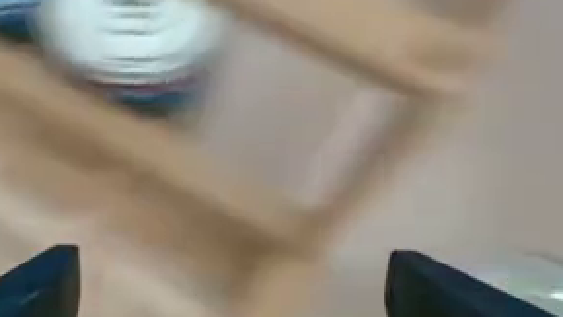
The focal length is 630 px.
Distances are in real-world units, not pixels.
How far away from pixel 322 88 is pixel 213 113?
0.195ft

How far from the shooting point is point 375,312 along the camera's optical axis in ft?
0.97

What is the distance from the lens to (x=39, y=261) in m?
0.09

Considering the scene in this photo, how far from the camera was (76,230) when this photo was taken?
28.0cm

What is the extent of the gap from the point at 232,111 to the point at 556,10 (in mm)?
196

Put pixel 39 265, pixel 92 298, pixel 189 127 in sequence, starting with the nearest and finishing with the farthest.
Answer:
1. pixel 39 265
2. pixel 92 298
3. pixel 189 127

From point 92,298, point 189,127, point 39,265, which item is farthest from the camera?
point 189,127

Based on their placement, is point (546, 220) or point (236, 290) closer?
point (236, 290)

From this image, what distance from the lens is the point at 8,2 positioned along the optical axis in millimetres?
288

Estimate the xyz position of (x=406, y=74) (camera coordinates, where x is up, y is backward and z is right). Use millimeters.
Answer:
(19, -154, 28)

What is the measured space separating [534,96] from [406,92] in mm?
228

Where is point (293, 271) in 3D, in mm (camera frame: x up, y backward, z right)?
(-50, -282, 4)

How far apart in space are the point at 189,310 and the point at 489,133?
0.590ft

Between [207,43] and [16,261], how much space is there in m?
0.13

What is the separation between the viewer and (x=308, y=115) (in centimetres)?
33.0

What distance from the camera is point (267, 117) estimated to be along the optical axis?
326mm

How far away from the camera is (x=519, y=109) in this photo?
35.5cm

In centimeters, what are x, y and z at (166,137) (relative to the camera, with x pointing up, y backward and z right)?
(1.0, -28.3, -5.3)

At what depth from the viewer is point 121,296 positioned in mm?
273

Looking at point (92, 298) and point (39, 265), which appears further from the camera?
point (92, 298)

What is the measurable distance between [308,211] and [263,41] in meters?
0.10

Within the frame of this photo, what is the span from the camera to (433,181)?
0.33 metres

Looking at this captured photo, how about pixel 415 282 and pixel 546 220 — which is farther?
pixel 546 220
